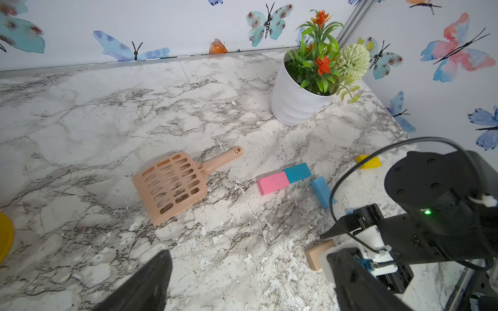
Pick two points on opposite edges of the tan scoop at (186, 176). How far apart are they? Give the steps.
Real size ≈ 19.1 cm
Opposite edges: (142, 201), (240, 147)
Size in pixels = √((240 − 142)² + (201 − 147)²) = 112 px
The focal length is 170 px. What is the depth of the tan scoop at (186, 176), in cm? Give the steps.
Distance from the camera = focal length × real size ÷ size in pixels = 170 × 19.1 ÷ 112 = 29.0 cm
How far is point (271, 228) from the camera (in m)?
0.317
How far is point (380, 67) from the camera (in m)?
0.642
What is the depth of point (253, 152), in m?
0.374
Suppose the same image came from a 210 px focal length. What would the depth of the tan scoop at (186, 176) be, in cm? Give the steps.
Distance from the camera = focal length × real size ÷ size in pixels = 210 × 19.1 ÷ 112 = 35.8 cm
